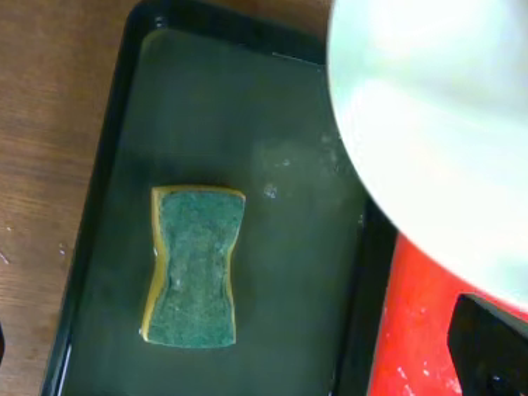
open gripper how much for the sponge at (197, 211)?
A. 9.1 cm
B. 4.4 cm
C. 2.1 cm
B
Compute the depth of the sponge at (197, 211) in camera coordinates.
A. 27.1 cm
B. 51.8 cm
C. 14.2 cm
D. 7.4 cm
A
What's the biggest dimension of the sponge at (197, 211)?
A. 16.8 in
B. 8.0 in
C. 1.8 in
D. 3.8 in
D
